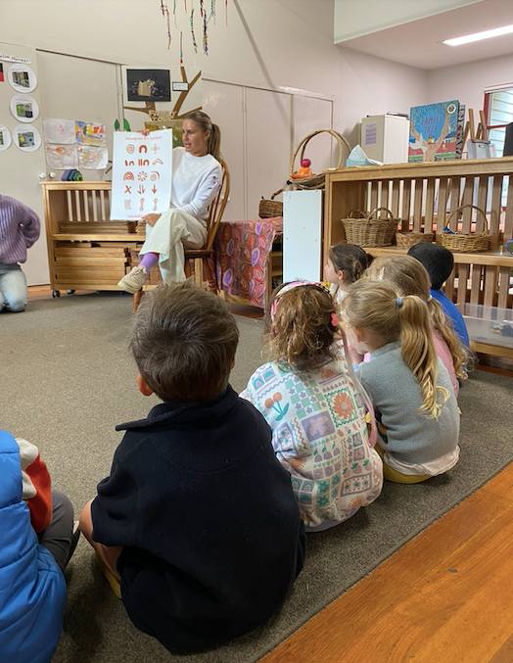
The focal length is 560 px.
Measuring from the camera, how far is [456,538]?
1.20m

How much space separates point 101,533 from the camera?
87cm

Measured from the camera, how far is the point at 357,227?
2682 mm

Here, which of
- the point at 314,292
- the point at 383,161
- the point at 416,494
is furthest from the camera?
the point at 383,161

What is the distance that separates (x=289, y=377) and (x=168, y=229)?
2116 mm

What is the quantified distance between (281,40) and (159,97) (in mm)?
2379

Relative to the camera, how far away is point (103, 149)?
4.63 meters

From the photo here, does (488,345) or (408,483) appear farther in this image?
(488,345)

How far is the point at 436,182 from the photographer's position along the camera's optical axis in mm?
2693

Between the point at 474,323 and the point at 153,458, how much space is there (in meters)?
2.02

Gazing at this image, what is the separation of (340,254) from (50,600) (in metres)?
1.71

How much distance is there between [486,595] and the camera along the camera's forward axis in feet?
3.35

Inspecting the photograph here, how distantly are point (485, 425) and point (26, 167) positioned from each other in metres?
3.88

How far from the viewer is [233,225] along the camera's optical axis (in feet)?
11.5

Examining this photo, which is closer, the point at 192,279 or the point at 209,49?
the point at 192,279

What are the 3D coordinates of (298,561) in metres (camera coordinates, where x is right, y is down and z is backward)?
(0.08, 0.42, -1.02)

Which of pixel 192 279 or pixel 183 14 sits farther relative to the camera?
pixel 183 14

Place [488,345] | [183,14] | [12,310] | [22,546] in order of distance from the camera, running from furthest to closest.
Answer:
[183,14] > [12,310] > [488,345] > [22,546]

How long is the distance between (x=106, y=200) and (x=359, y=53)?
148 inches

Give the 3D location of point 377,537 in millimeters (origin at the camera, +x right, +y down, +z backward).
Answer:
(261, 443, -1201)

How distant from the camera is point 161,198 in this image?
340cm

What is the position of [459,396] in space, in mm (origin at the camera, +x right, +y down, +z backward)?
(742, 236, -2033)

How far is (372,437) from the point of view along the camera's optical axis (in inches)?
50.9
